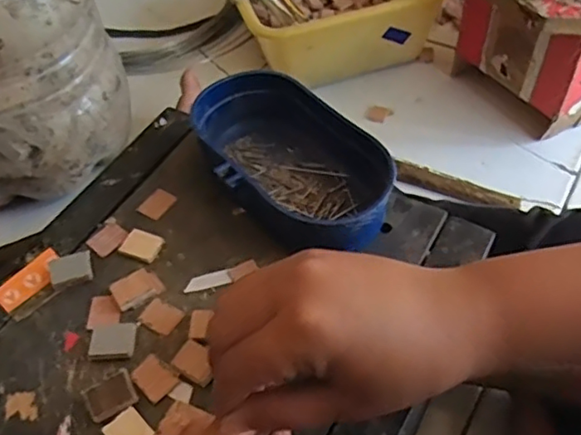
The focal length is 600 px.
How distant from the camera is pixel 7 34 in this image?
21.22 inches

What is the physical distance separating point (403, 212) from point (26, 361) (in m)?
0.25

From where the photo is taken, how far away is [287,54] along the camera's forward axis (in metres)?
0.71

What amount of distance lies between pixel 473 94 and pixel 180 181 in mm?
481

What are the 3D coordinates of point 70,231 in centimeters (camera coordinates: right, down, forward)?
(-15.0, 0.9, 40.8)

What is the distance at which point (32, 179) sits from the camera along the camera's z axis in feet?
2.07

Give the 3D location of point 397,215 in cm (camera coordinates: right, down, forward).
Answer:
(7.1, -0.1, 39.7)

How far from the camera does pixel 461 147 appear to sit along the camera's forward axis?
73.1 cm

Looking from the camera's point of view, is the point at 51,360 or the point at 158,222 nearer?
the point at 51,360

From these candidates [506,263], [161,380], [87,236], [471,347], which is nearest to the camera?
[471,347]

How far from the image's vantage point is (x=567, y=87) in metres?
0.64

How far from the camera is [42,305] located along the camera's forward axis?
0.38 metres

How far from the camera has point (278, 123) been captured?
44.7 cm

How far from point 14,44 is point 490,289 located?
48.6 centimetres

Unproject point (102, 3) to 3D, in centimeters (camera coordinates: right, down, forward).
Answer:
(-31.0, -35.2, 98.3)

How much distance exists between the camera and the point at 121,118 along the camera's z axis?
2.269 feet

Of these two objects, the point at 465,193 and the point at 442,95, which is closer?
the point at 465,193

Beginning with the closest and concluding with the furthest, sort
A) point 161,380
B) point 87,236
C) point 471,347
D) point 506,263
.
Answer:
point 471,347 → point 506,263 → point 161,380 → point 87,236

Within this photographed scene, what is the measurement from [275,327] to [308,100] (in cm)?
23.0

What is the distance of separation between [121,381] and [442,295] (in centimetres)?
18.9

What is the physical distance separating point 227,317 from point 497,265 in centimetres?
11.8

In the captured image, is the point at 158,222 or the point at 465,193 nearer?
the point at 158,222

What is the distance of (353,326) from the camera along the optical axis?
0.718ft
